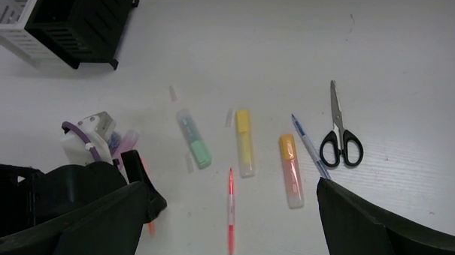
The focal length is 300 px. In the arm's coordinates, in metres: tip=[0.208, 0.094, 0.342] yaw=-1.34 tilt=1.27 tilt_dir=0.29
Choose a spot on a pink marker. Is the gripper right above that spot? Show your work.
Pink marker: at (231, 176)
Spot straight below the gripper: (282, 241)
Offset right in the picture ≈ -0.077 m
Offset up in the picture ≈ 0.105 m
Picture right, in the arm's axes = (cos(yaw), sin(yaw)) = (cos(-1.34), sin(-1.34)) = (0.229, -0.973)
Picture up, in the arm's axes = (-sin(yaw), cos(yaw)) = (0.973, 0.229)
Move = offset right × picture right + offset up × picture up = -0.077 × (0.229, -0.973) + 0.105 × (0.973, 0.229) = (0.085, 0.099) m
Goal = tip + move = (0.208, 0.094) + (0.085, 0.099) = (0.293, 0.193) m
Distance to move = √(0.085² + 0.099²) = 0.130 m
Lined up (within 0.02 m)? 0.130 ≥ 0.02, so no
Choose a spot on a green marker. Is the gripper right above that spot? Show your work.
Green marker: at (198, 146)
Spot straight below the gripper: (282, 241)
Offset right in the picture ≈ -0.131 m
Offset up in the picture ≈ 0.158 m
Picture right, in the arm's axes = (cos(yaw), sin(yaw)) = (cos(-1.34), sin(-1.34)) = (0.229, -0.973)
Picture up, in the arm's axes = (-sin(yaw), cos(yaw)) = (0.973, 0.229)
Move = offset right × picture right + offset up × picture up = -0.131 × (0.229, -0.973) + 0.158 × (0.973, 0.229) = (0.124, 0.164) m
Goal = tip + move = (0.208, 0.094) + (0.124, 0.164) = (0.332, 0.258) m
Distance to move = √(0.124² + 0.164²) = 0.206 m
Lined up (within 0.02 m)? 0.206 ≥ 0.02, so no
